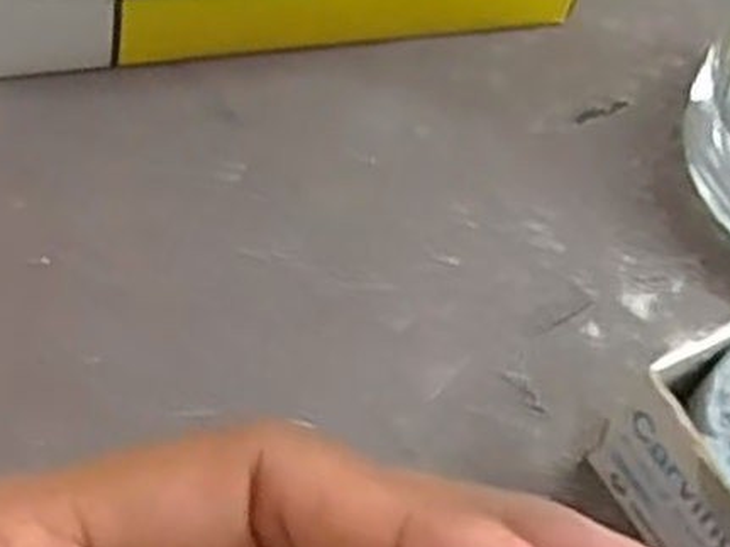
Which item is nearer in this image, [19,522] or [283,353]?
[19,522]

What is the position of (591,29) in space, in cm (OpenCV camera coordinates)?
(5.7, -6.2, 31.6)

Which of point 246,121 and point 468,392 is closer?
point 468,392

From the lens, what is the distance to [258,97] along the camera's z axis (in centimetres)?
28.4

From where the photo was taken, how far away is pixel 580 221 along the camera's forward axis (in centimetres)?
28.0

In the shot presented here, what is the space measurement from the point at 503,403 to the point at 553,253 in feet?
0.13

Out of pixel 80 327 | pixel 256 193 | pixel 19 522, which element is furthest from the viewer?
pixel 256 193

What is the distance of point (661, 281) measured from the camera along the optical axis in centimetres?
27.5

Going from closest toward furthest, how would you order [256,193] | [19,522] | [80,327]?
[19,522] < [80,327] < [256,193]

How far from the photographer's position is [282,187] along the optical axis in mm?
271

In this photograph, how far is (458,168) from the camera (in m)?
0.28

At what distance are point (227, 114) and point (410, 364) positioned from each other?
0.07 metres

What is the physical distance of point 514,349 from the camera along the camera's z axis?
25.9 centimetres

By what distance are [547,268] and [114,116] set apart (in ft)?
0.33

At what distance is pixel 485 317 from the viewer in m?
0.26

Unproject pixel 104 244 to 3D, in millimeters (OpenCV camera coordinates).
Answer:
(-54, -6, 255)

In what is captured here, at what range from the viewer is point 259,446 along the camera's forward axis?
0.15m

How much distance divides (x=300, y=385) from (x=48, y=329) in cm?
5.1

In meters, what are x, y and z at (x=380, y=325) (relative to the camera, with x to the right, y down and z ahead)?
(0.003, 0.011, 0.256)

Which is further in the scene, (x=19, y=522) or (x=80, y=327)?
(x=80, y=327)

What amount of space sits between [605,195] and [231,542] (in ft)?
0.52

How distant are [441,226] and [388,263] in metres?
0.02

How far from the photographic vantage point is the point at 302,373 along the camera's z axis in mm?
248
